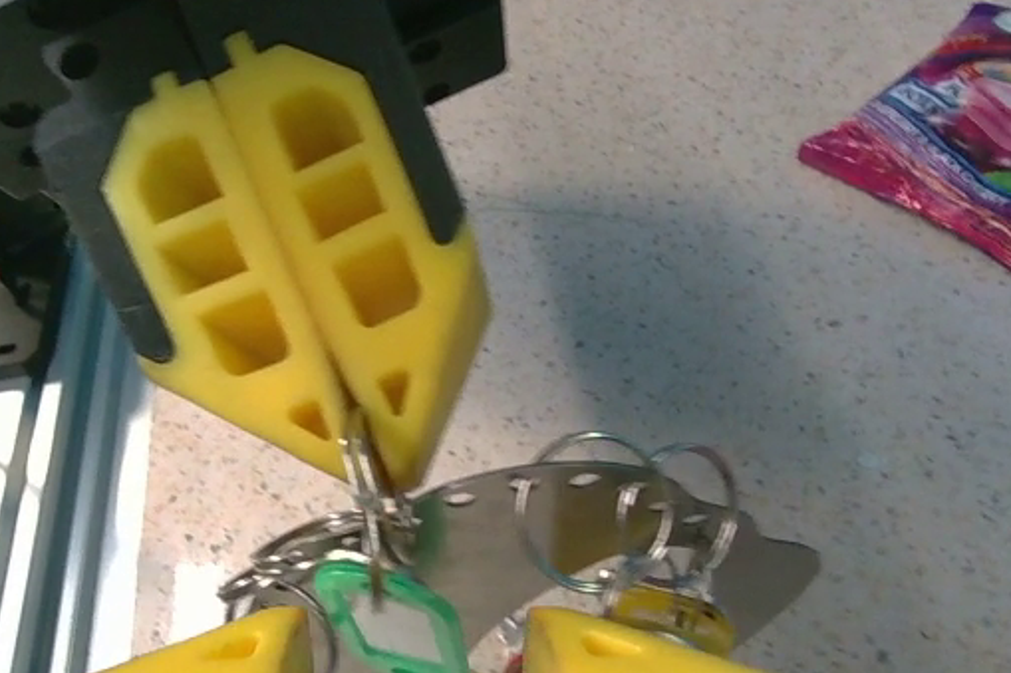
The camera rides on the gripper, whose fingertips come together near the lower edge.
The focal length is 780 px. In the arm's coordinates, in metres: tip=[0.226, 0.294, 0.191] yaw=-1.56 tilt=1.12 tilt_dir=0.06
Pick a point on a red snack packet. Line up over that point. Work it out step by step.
Red snack packet: at (944, 147)
Where the gripper would land: below the image
Error right in the image ≈ 0.219 m
Error up in the image ≈ 0.248 m
Image right, in the arm's axes = (cos(yaw), sin(yaw)) = (cos(-1.56), sin(-1.56)) = (0.011, -1.000)
Image up, in the arm's axes = (-sin(yaw), cos(yaw)) = (1.000, 0.011)
Move = error right * image right + error up * image up = 0.219 * (0.011, -1.000) + 0.248 * (1.000, 0.011) = (0.250, -0.216) m
Target = tip + move = (0.226, 0.294) + (0.250, -0.216) = (0.476, 0.078) m
Length of the move = sqrt(0.250^2 + (-0.216)^2) = 0.330 m
Lined up before moving (within 0.02 m)? 0.330 >= 0.02, so no
